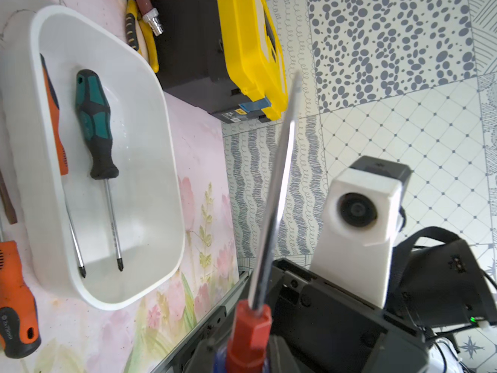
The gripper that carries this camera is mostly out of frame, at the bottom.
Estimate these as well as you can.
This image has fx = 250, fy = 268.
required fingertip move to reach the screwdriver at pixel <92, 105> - Left by 6 in / up by 2 in / forward by 9 in.
